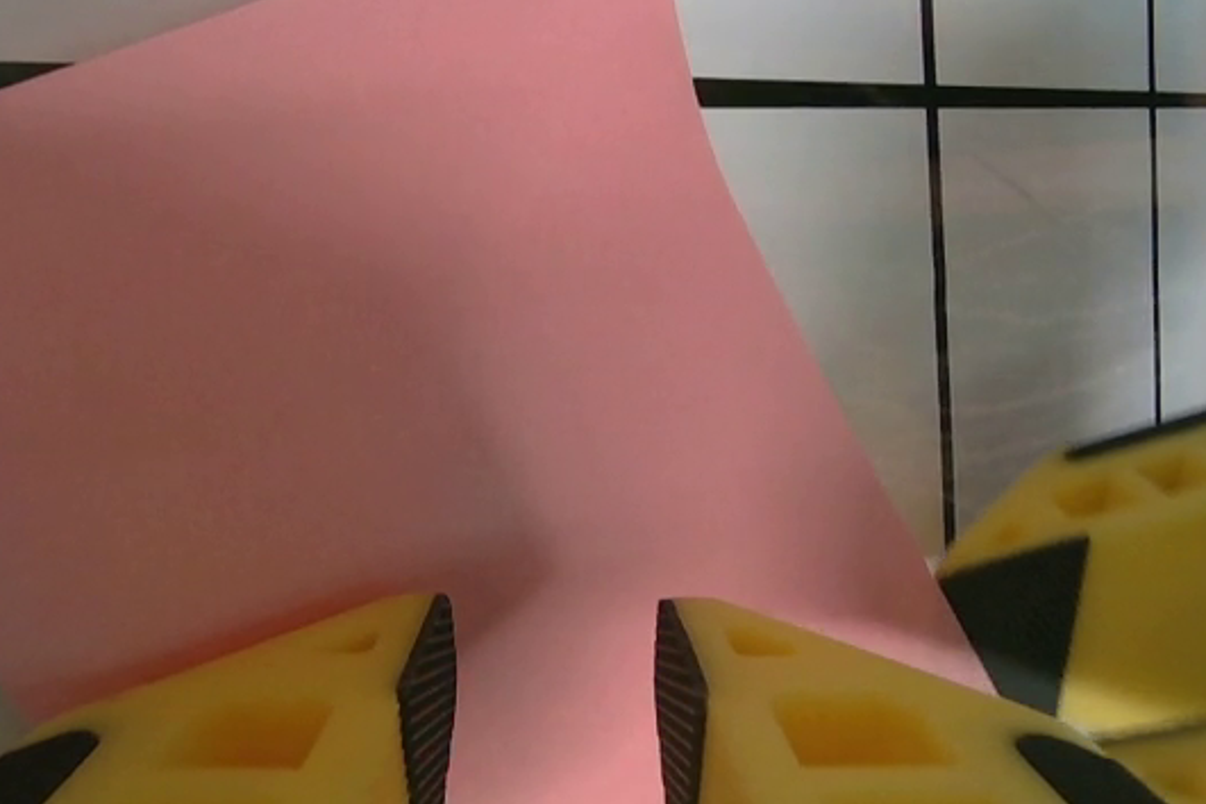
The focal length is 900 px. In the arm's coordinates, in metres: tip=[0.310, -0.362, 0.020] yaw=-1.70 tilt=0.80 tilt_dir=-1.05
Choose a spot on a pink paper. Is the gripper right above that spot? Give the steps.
Pink paper: pixel (348, 291)
Spot straight below the gripper: (498, 610)
Offset right in the image: about -0.019 m
Offset up in the image: about 0.037 m
Image right, in the arm's axes = (cos(yaw), sin(yaw)) = (cos(-1.70), sin(-1.70)) = (-0.129, -0.992)
Image up, in the arm's axes = (-sin(yaw), cos(yaw)) = (0.992, -0.129)
Move = offset right * image right + offset up * image up = -0.019 * (-0.129, -0.992) + 0.037 * (0.992, -0.129) = (0.039, 0.014) m
Goal = tip + move = (0.310, -0.362) + (0.039, 0.014) = (0.349, -0.348) m
Length of the move = sqrt(0.039^2 + 0.014^2) = 0.041 m
Lined up (within 0.02 m)? 0.041 >= 0.02, so no
